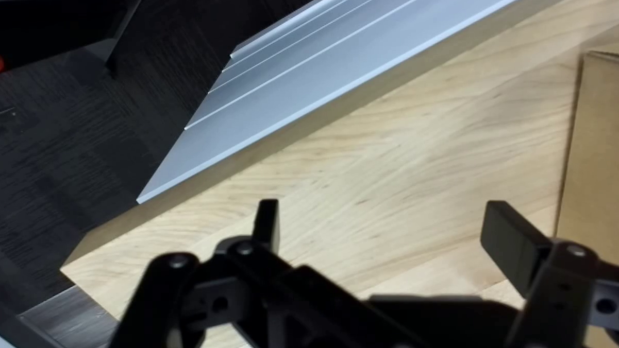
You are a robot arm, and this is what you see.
Q1. Where along the depth axis is the box at (601, 163), counting from the camera (inches)?
A1. 7.0 inches

Q2. How far does the spot at (537, 74) sit from the box at (601, 163) (inches)?
A2. 2.0 inches

Q3. distance camera the spot at (42, 261)
Report lengths in inches.
A3. 49.2 inches

Q4. What's the front-to-back distance from the spot at (155, 266) to the spot at (122, 69), relative to the camera (inches)?
A4. 35.9 inches

